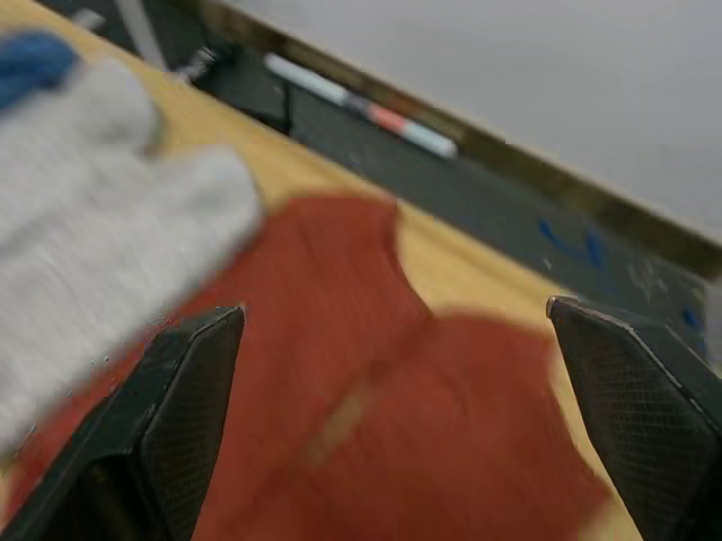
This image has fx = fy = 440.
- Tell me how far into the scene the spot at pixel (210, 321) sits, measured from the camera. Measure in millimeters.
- approx. 86 millimeters
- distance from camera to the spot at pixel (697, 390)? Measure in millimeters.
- approx. 62 millimeters
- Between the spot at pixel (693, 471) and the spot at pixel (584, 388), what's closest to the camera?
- the spot at pixel (693, 471)
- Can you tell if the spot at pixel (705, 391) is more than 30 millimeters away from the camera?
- yes
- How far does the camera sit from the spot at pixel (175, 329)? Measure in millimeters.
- approx. 81 millimeters
